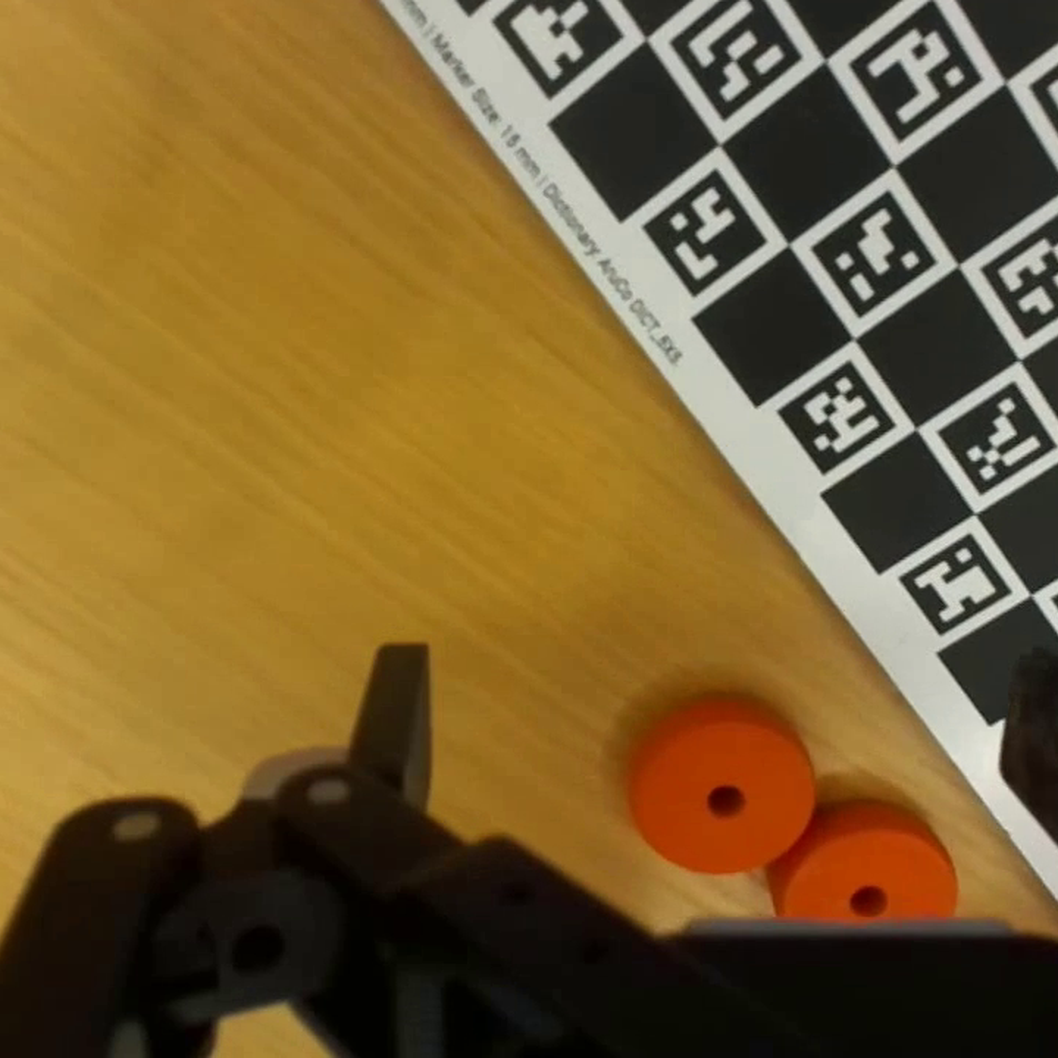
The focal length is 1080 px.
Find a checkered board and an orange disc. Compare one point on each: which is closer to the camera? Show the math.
Checkered board: at (948, 222), depth ≈ 17.7 cm
Orange disc: at (720, 791), depth ≈ 21.9 cm
Depths: 17.7 < 21.9
Closer to the camera: checkered board
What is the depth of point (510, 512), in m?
0.205
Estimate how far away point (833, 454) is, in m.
0.192
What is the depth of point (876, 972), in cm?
9.1
